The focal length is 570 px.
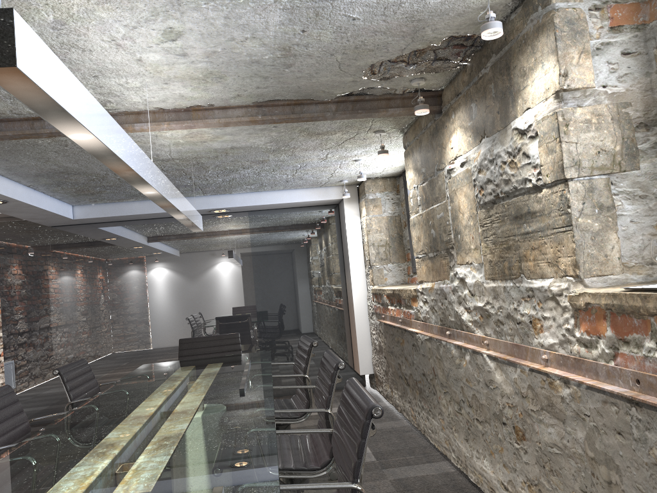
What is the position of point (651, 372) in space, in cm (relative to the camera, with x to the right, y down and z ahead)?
(88, 34, 154)

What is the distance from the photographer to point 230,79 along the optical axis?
2.63 metres

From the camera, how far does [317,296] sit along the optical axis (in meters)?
6.19

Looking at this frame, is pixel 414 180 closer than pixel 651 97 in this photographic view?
No

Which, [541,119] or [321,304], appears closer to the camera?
[541,119]

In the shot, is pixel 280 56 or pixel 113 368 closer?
pixel 280 56

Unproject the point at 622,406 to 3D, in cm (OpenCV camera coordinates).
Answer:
(88, 48, 170)

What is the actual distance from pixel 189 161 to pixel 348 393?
2809 mm

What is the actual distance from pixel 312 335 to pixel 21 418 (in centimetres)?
374

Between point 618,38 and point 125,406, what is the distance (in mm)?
2439

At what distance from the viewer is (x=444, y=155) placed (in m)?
3.13

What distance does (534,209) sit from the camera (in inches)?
85.0

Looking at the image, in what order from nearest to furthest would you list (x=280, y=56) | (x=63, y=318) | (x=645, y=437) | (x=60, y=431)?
(x=645, y=437) → (x=60, y=431) → (x=280, y=56) → (x=63, y=318)

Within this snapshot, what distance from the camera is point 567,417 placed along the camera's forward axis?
2044 mm

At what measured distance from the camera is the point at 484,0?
2094 mm

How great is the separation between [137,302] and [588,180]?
506 cm

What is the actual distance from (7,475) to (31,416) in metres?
4.80

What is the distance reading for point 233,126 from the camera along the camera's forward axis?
3.41m

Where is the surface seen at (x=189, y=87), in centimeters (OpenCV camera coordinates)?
(-66, -75, 269)

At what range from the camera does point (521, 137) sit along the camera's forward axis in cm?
220

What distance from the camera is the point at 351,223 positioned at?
5.89 metres

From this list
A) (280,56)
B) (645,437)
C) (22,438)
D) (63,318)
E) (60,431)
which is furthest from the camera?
(63,318)

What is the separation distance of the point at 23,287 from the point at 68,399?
326cm
